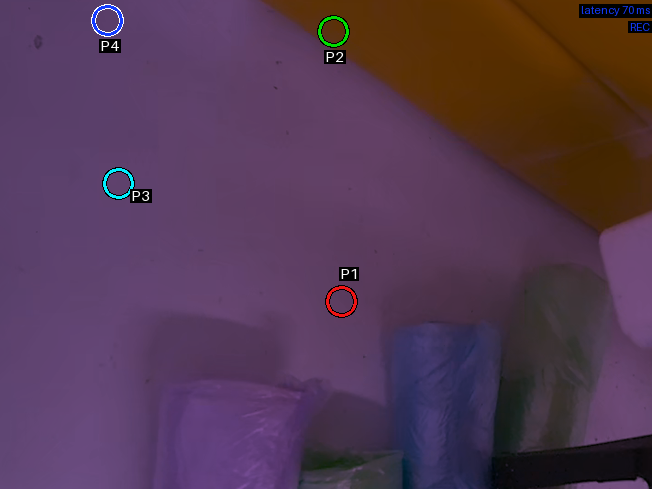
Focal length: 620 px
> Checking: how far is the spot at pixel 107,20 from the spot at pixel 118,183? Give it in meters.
0.043
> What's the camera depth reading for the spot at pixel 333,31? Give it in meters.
0.217
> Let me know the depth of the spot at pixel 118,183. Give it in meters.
0.202
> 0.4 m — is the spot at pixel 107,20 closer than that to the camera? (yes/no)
Yes.
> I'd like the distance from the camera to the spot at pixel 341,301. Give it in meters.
0.228
